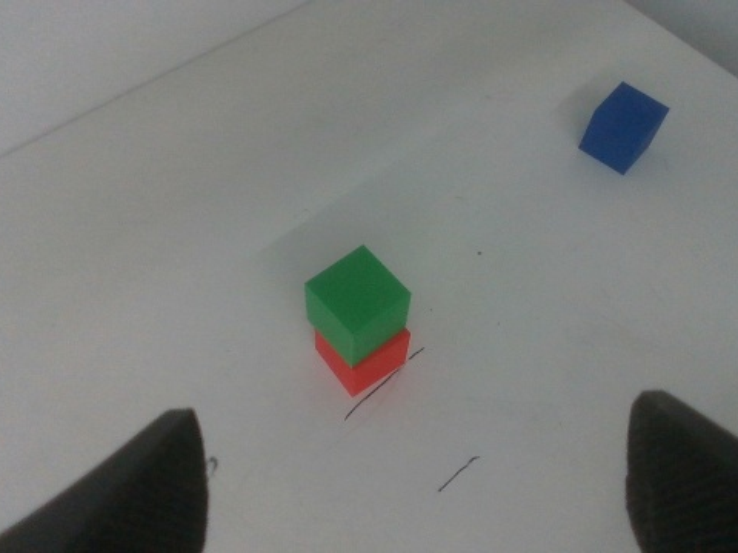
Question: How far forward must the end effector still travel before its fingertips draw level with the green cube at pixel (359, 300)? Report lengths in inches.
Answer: About 11.4 inches

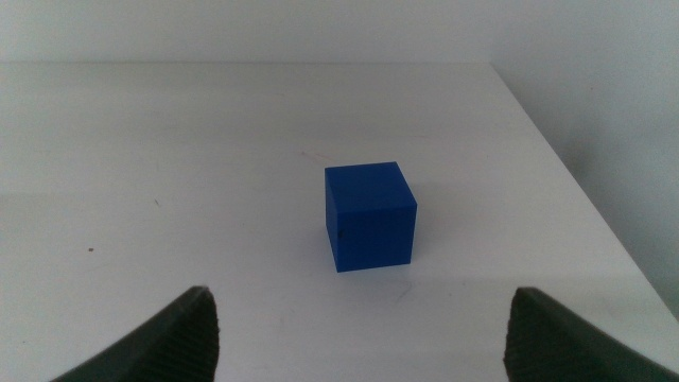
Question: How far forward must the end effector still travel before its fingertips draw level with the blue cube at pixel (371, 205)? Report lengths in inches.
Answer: About 6.6 inches

